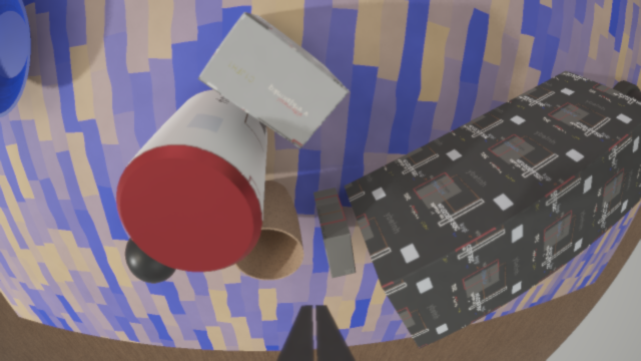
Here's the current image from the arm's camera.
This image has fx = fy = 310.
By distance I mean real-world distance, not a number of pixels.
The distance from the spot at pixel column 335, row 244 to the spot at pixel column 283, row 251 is 4.5 centimetres.
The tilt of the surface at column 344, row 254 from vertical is 90 deg.
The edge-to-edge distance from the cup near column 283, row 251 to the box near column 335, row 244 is 1.4 centimetres.
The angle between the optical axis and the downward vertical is 31 deg.
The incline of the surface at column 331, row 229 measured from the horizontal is 90 deg.
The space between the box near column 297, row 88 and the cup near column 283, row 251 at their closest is 6.2 centimetres.
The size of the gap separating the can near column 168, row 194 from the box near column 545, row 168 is 7.4 centimetres.
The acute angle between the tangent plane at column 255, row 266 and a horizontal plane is 89 deg.
